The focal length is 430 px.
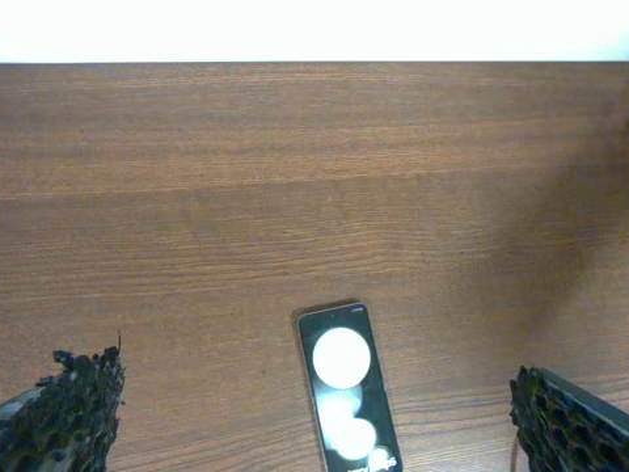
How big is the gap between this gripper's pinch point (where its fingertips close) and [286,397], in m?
0.33

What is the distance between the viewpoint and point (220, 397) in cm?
39.5

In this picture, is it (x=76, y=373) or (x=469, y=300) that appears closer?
(x=76, y=373)

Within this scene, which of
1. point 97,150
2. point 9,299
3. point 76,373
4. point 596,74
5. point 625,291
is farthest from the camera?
point 596,74

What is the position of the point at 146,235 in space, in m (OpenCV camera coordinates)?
(-0.166, -0.001, 0.424)

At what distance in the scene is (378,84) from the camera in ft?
1.67

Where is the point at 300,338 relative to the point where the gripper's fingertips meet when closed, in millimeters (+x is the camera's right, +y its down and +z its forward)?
(-15, 67, 324)

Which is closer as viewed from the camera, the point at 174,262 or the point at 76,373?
the point at 76,373

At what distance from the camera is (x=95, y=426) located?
87 millimetres

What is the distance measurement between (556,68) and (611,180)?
16.5 centimetres

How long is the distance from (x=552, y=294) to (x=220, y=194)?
383 millimetres

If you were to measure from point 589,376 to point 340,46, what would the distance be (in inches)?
18.10

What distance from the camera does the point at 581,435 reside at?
0.07 meters

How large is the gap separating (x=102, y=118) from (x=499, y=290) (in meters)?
0.46

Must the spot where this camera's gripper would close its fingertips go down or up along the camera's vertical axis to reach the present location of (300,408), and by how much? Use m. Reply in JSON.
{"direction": "down", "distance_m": 0.129}

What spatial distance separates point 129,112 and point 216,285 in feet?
0.68

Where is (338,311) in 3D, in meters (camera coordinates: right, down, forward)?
(0.024, 0.076, 0.428)

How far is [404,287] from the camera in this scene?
448mm

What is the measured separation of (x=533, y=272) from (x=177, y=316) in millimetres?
387

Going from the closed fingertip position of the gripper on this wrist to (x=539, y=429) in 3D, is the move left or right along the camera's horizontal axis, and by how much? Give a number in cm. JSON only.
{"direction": "right", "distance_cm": 4.7}

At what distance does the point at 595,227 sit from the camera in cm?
50.2

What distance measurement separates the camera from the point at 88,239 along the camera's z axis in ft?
1.36

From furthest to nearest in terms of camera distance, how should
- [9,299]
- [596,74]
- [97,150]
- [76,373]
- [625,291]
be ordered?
1. [596,74]
2. [625,291]
3. [97,150]
4. [9,299]
5. [76,373]

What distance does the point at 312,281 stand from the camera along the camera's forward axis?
436mm

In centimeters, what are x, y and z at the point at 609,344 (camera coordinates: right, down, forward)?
(33.3, 12.2, 46.5)

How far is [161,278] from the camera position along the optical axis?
415mm

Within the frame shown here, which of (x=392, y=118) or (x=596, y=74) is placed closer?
(x=392, y=118)
